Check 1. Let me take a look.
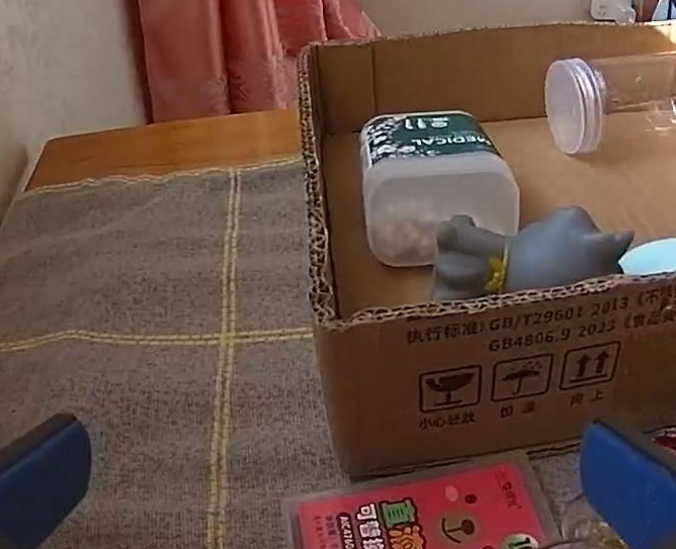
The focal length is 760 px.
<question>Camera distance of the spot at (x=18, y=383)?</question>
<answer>302 millimetres</answer>
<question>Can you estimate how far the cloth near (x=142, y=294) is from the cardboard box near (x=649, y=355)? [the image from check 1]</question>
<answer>226 millimetres</answer>
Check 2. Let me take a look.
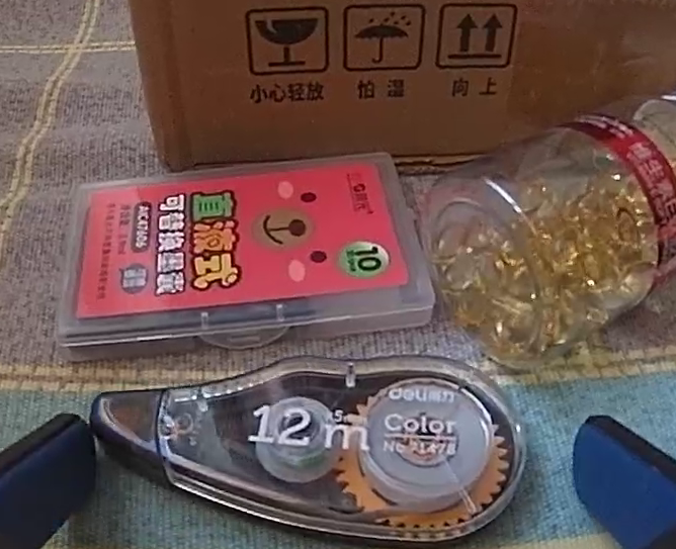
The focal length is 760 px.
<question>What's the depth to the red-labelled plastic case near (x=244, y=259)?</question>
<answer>178 millimetres</answer>
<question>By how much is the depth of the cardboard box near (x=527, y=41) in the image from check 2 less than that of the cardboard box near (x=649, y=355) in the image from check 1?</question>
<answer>54 millimetres</answer>
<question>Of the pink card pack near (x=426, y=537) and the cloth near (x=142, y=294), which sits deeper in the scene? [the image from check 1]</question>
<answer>The cloth</answer>
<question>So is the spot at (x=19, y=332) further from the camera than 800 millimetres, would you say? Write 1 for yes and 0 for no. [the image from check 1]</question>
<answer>0</answer>
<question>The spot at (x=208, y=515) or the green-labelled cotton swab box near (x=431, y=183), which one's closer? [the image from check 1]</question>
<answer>The spot at (x=208, y=515)</answer>
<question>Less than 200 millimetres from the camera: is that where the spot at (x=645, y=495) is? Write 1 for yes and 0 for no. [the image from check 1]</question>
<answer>1</answer>
